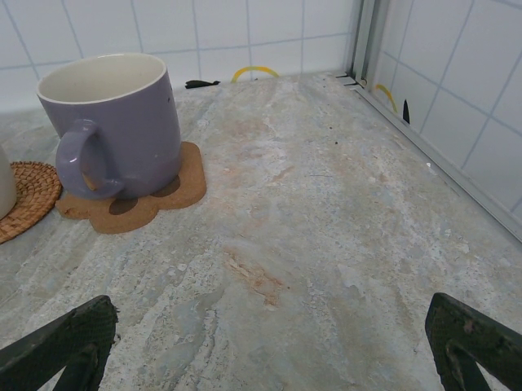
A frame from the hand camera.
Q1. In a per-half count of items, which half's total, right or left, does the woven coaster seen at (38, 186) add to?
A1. left

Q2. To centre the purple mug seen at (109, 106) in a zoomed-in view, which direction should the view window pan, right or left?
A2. left

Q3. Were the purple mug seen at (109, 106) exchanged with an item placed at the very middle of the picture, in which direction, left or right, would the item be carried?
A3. left

